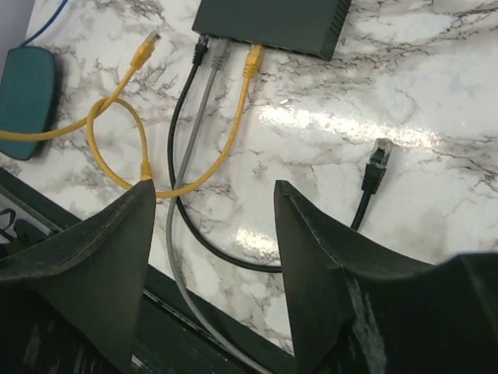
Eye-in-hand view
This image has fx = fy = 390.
The yellow plug @ column 256, row 54 sits 0.251 m from the gripper's fingertips.
